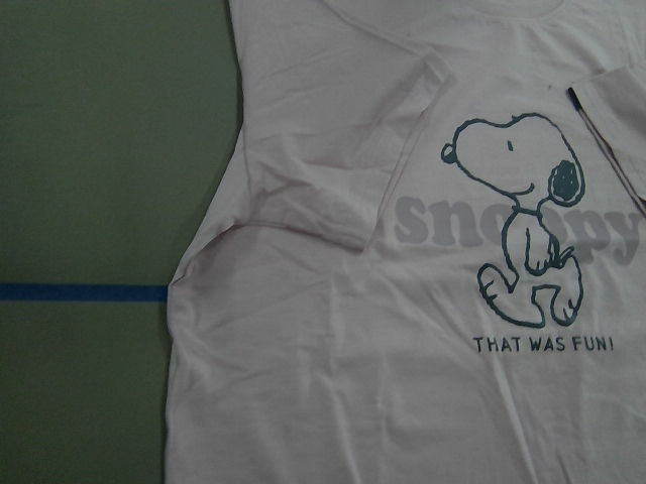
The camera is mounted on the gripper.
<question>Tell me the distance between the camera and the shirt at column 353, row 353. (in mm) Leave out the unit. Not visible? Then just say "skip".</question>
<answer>294</answer>
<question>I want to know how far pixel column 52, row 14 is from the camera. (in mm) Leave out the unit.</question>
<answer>309</answer>
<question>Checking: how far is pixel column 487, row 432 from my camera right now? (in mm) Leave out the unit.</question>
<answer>300</answer>
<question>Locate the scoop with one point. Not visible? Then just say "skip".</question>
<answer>skip</answer>
